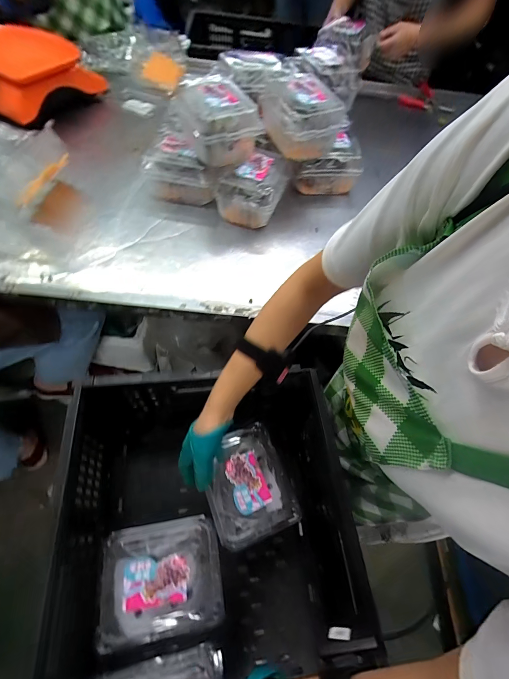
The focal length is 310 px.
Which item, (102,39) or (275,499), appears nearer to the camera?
(275,499)

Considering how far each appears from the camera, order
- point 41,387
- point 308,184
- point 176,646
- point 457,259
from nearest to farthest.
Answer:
point 457,259, point 176,646, point 308,184, point 41,387

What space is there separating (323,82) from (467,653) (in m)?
1.006

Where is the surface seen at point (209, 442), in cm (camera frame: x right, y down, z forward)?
(-5.8, 13.3, 40.4)

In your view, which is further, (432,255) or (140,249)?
(140,249)

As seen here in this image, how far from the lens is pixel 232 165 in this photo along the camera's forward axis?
0.703m

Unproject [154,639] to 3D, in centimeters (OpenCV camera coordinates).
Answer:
(-15.6, 46.7, 48.6)

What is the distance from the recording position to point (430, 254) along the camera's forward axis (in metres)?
0.223

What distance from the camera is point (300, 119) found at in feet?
2.155

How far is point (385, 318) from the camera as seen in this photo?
10.47 inches

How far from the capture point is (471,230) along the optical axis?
201 mm

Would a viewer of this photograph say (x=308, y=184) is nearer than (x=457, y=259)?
No

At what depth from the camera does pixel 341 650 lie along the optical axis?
340mm

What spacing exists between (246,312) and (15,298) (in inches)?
18.15

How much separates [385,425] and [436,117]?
57.25 inches

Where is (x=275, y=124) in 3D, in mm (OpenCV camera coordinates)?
(51, -516, 746)

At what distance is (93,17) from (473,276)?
180.5 centimetres

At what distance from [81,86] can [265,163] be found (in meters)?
0.741

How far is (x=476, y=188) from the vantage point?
0.200 m

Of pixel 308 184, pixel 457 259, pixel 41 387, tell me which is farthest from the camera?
pixel 41 387

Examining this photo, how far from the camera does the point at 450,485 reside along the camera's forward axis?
20.5 centimetres

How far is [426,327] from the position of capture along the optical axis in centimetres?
22.6

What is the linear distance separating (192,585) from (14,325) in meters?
0.615
